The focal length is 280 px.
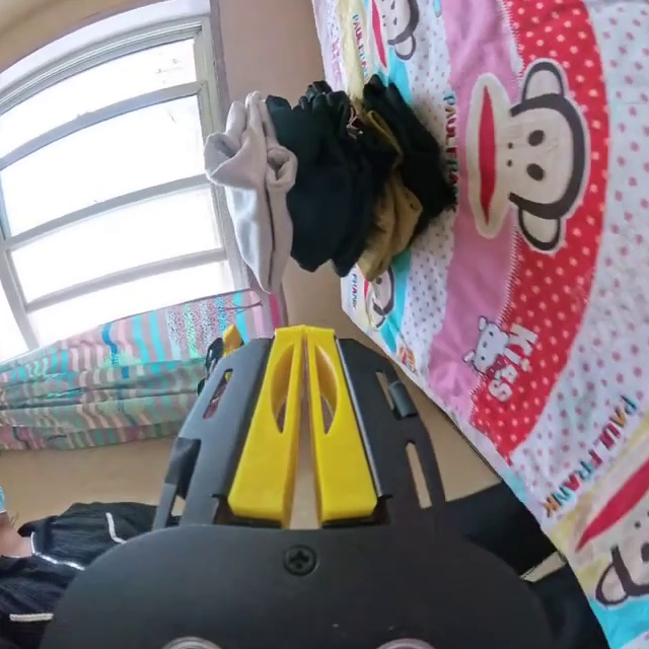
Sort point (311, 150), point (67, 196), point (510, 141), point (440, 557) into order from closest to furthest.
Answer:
point (440, 557) < point (510, 141) < point (311, 150) < point (67, 196)

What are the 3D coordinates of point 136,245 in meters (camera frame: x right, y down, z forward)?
(-0.947, -0.417, 1.218)

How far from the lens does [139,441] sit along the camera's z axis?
4.303 ft

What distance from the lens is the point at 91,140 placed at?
0.935m

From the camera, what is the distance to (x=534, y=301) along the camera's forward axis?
0.276 m

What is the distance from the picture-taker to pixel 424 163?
1.201 feet

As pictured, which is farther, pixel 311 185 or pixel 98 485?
pixel 98 485

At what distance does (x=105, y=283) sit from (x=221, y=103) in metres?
1.048

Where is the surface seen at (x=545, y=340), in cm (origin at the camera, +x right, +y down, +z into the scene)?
(24.8, 1.3, 26.6)

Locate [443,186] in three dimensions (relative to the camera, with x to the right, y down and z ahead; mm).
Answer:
(178, -204, 376)

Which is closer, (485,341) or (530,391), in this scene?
(530,391)

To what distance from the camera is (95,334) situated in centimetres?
103.9

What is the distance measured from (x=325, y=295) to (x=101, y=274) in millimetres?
1192

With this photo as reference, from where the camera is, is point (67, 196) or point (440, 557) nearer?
point (440, 557)

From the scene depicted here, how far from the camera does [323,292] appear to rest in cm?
130.7

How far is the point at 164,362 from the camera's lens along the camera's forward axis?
1.127 metres

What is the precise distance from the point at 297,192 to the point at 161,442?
60.41 inches

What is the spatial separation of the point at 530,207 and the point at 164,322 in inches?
49.75

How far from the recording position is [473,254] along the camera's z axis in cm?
36.2

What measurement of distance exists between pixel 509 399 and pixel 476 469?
111.8 centimetres

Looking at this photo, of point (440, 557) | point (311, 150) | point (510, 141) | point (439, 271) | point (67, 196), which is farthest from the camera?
point (67, 196)

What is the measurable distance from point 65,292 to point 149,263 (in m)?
0.556

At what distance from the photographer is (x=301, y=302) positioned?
1.304 meters
